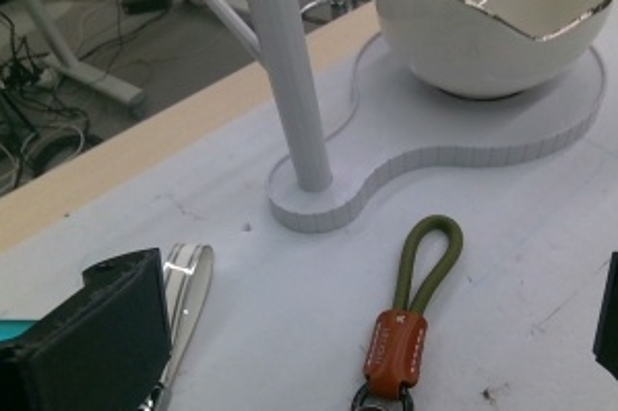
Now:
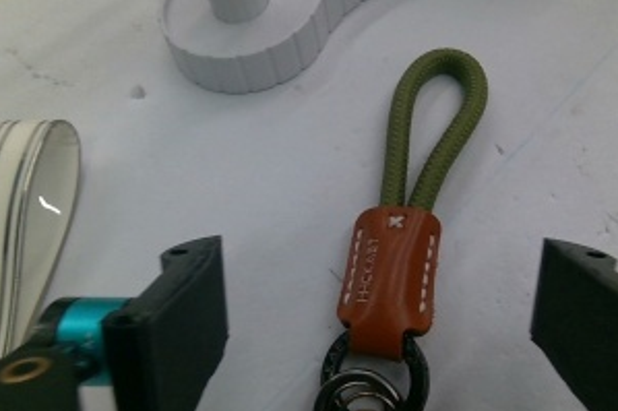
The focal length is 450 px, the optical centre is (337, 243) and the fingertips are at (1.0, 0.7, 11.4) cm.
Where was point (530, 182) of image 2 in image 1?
[486, 301]
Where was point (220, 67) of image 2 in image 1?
[301, 218]
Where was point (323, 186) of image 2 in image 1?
[358, 295]
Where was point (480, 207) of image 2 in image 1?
[454, 314]
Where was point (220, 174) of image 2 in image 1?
[295, 283]
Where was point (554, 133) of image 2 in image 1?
[504, 271]
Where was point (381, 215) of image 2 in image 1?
[392, 315]
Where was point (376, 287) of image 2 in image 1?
[387, 356]
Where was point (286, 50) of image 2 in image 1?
[341, 211]
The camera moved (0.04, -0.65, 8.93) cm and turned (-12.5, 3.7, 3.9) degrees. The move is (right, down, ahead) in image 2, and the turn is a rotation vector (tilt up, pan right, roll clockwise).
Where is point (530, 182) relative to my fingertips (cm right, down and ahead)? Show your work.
In image 1: (486, 301)
Lens distortion: small
With the camera's turn undone = (486, 301) rotated by (12.5, -3.7, -3.9) degrees = (454, 193)
Shift in x = 454 - 530 = -76 px
Pixels from centre = 454 - 337 = 117 px
Depth = (focal length * move right - pixels from centre * move ahead) / shift = (450 * 0.04 - 117 * 8.93) / (-76) = (18 - 1044.81) / (-76) = -1026.81 / (-76) = 13.5 cm
Right of the camera = (x - centre x) * depth / focal length = (530 - 337) * 13.5 / 450 = 5.8 cm
Down from the camera = (y - centre y) * depth / focal length = (182 - 243) * 13.5 / 450 = -1.8 cm
Offset = (right, down, depth) - fingertips = (5.8, -1.8, 13.5) - (1.0, 0.7, 11.4) = (4.8, -2.5, 2.1) cm
Between the fingers? no
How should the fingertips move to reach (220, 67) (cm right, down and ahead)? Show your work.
In image 1: (301, 218)
Lens distortion: small
With the camera's turn undone = (301, 218) rotated by (12.5, -3.7, -3.9) degrees = (264, 120)
Shift in y = 120 - 67 = 53 px
Pixels from centre = 120 - 243 = -123 px
Depth = (focal length * move down - pixels from centre * move ahead) / shift = (450 * (-0.65) - (-123) * 8.93) / 53 = (-292.5 - (-1098.39)) / 53 = 805.89 / 53 = 15.2 cm
Right of the camera = (x - centre x) * depth / focal length = (220 - 337) * 15.2 / 450 = -4.0 cm
Down from the camera = (y - centre y) * depth / focal length = (67 - 243) * 15.2 / 450 = -5.9 cm
Offset = (right, down, depth) - fingertips = (-4.0, -5.9, 15.2) - (1.0, 0.7, 11.4) = (-5.0, -6.6, 3.8) cm
Between the fingers? no
